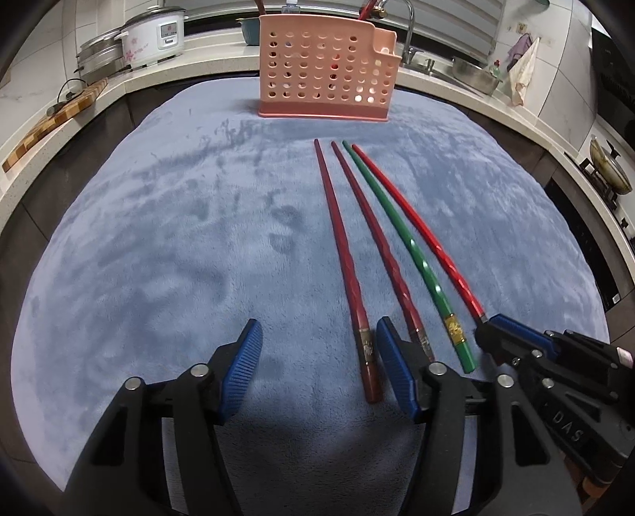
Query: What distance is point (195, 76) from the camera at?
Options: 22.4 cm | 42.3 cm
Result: 42.3 cm
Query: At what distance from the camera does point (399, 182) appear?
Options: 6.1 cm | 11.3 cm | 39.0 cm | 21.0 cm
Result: 21.0 cm
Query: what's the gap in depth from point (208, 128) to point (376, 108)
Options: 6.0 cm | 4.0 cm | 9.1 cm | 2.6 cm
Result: 4.0 cm
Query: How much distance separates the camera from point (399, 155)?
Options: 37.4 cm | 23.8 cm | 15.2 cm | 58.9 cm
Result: 23.8 cm
